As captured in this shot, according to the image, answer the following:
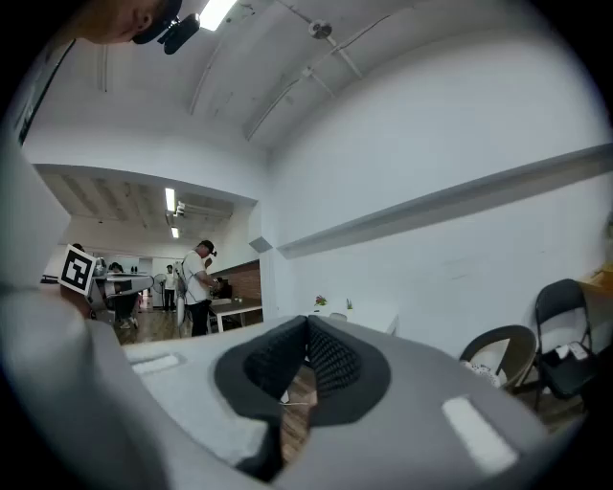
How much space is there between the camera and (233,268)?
3.37m

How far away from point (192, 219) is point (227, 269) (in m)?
2.45

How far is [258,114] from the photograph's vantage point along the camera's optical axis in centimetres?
163.7

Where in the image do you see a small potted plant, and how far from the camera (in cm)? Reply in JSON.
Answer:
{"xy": [318, 301], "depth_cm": 132.2}

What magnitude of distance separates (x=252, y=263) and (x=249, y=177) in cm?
155.0

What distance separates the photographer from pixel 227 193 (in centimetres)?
165.5

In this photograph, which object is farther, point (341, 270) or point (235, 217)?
point (235, 217)

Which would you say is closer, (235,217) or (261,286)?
(261,286)

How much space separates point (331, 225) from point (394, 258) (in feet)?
1.88

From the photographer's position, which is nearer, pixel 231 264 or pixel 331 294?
pixel 331 294

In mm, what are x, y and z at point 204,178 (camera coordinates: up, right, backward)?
(783, -1232, -1430)

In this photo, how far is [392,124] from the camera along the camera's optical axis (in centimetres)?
86.7

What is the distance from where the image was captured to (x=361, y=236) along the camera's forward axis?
1200 mm

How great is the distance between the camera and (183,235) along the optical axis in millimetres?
5289

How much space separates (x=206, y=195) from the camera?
160.6cm

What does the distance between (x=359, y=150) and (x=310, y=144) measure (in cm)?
71.5

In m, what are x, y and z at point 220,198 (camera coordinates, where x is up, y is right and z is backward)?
(0.611, -1.170, -1.735)

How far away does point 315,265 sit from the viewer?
153.9 cm
